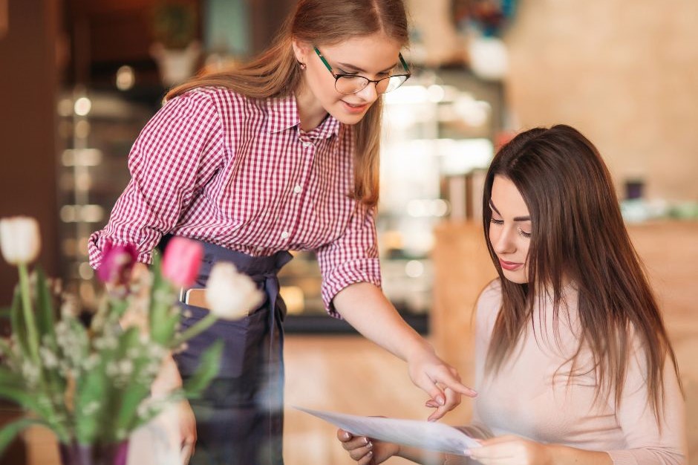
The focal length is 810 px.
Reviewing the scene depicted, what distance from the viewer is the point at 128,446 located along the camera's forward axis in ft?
2.95

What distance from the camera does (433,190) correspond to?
5957mm

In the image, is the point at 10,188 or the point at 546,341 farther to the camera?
the point at 10,188

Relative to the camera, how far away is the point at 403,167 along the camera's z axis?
604 cm

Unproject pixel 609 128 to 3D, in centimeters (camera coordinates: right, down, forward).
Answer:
(187, -75, 586)

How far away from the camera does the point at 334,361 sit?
5164mm

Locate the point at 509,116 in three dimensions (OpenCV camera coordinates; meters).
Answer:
(1.17, -0.85, 5.93)

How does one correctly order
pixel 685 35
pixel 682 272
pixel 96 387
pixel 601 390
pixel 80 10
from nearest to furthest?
pixel 96 387 < pixel 601 390 < pixel 682 272 < pixel 685 35 < pixel 80 10

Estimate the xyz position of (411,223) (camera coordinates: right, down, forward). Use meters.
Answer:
(0.46, -0.06, 6.07)

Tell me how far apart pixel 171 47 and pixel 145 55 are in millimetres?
983

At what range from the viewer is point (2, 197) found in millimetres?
4648

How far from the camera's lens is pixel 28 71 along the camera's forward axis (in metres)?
5.02

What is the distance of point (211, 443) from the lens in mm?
1302

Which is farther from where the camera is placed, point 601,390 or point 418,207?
point 418,207

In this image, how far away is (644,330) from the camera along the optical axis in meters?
1.39

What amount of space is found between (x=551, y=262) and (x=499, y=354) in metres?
0.25

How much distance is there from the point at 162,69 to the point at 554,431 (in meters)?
5.31

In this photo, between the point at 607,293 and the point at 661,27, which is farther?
the point at 661,27

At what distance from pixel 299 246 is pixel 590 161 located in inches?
23.9

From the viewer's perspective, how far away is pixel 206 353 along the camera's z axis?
942 mm

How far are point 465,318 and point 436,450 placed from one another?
3.73 meters

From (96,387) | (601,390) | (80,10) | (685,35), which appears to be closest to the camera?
(96,387)

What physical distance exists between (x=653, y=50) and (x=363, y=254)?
15.8 feet
